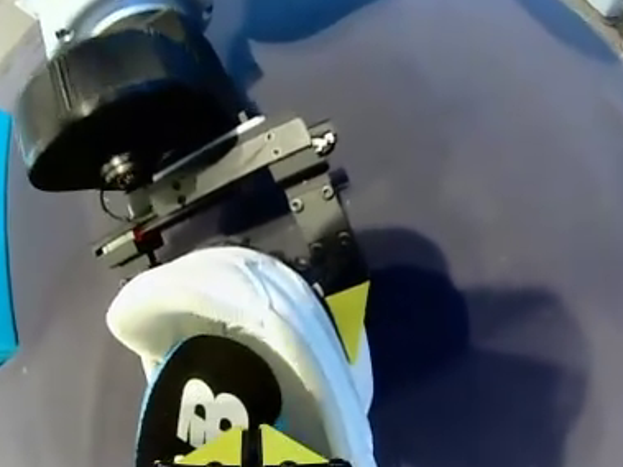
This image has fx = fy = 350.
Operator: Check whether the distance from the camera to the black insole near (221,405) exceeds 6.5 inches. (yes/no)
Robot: no
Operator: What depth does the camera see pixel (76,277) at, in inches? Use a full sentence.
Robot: The distance from the camera to pixel (76,277) is 9.5 inches.
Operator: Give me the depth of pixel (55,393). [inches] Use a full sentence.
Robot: The picture puts pixel (55,393) at a depth of 8.6 inches.
